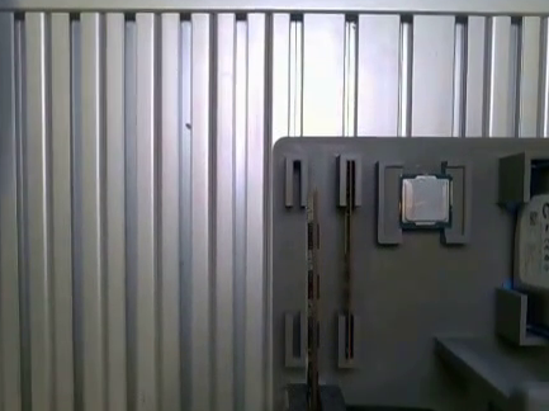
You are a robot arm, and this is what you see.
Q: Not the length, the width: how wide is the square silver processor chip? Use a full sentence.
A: To fit around the square silver processor chip, the fingers should spread 0.034m.
